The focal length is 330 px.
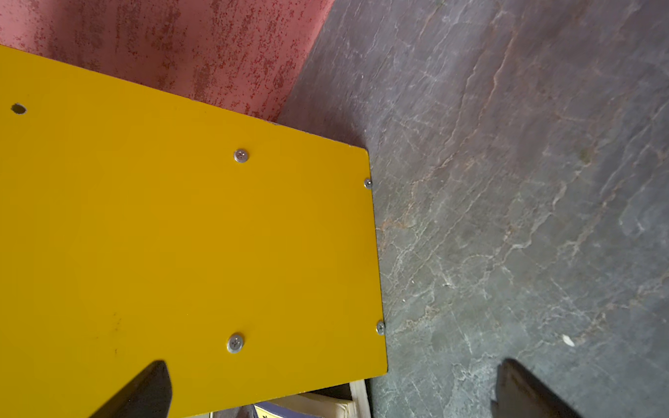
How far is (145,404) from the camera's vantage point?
0.275 feet

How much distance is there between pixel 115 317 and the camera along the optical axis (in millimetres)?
190

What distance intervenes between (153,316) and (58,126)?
12.0 centimetres

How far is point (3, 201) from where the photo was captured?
0.564 ft

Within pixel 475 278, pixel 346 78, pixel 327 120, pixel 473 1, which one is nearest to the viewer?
pixel 475 278

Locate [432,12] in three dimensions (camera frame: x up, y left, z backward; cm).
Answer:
(16.8, -8.9, -29.7)

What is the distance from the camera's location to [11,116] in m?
0.18

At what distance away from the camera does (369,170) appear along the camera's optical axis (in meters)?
0.34

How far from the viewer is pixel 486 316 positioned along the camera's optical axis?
0.23 metres

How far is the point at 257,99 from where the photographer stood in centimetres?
55.1

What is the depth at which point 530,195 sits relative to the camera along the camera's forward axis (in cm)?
21.5

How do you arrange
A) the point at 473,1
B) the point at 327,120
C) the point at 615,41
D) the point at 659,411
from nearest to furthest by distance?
the point at 659,411 < the point at 615,41 < the point at 473,1 < the point at 327,120

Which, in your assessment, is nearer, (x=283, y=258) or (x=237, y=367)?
(x=237, y=367)

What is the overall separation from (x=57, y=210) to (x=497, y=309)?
274mm

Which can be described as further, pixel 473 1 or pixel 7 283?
pixel 473 1

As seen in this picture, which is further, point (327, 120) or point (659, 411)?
point (327, 120)

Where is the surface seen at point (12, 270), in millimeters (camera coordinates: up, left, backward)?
(-29, 165, -168)

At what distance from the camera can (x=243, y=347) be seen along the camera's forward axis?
22.9cm

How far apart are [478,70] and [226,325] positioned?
0.25 meters

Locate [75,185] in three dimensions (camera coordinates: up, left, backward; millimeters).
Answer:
(13, 153, -193)

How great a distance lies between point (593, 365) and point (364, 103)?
0.921 feet

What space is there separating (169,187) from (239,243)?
0.06m

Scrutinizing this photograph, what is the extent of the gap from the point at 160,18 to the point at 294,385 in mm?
437
